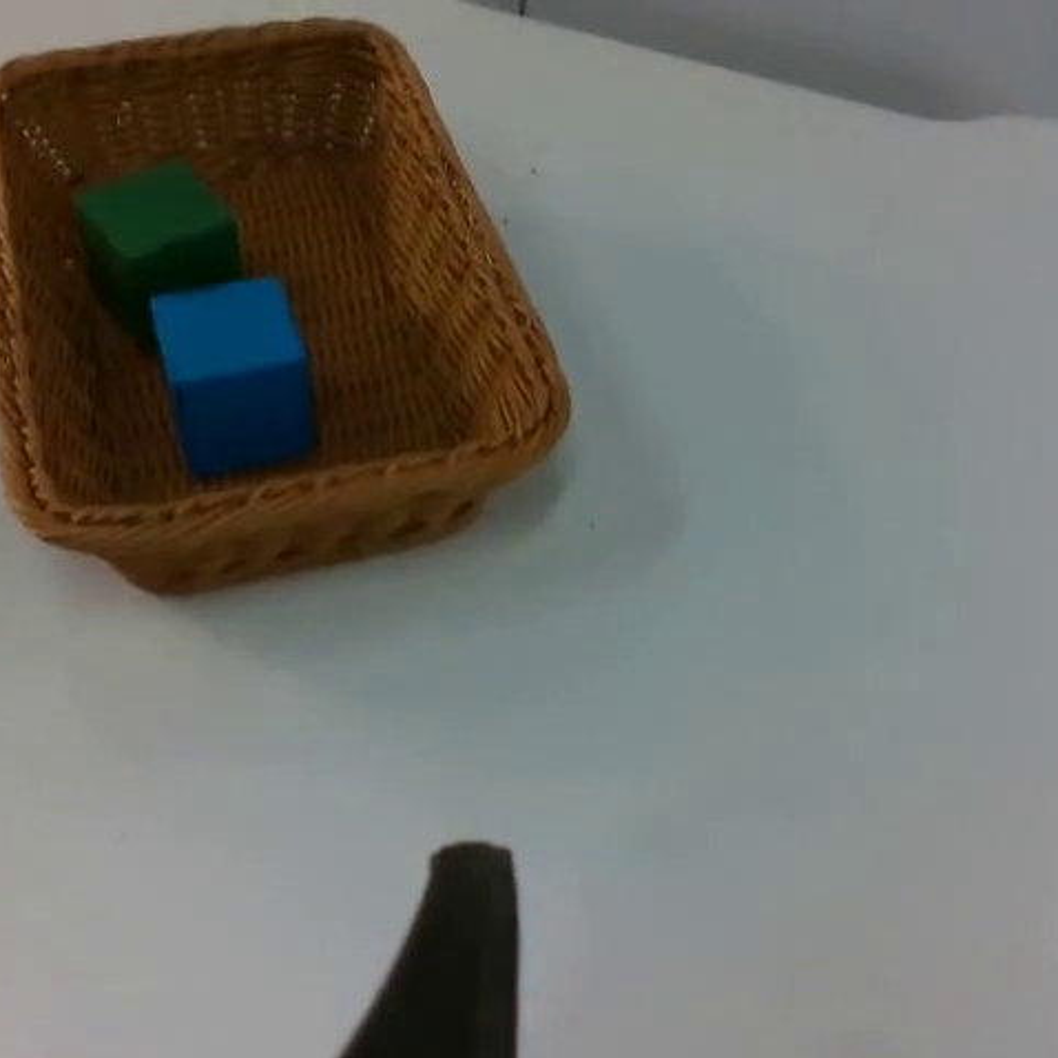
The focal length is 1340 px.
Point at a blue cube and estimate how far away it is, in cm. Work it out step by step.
Pixel: (231, 344)
Endpoints: (219, 287), (258, 468)
Span in pixels = √((258 - 219)² + (468 - 287)²) = 185 px
Physical span ≈ 7.1 cm
Distance from the camera = focal length × physical span / span in pixels = 1340 × 7.1 / 185 = 51.4 cm
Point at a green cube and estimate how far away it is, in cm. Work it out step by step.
Pixel: (158, 233)
Endpoints: (95, 286), (211, 194)
Span in pixels = √((211 - 95)² + (286 - 194)²) = 148 px
Physical span ≈ 6.4 cm
Distance from the camera = focal length × physical span / span in pixels = 1340 × 6.4 / 148 = 57.9 cm
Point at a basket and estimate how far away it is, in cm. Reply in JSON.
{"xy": [310, 120], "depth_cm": 64.8}
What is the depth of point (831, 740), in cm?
46.0
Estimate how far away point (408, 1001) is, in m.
0.089
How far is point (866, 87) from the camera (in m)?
0.739
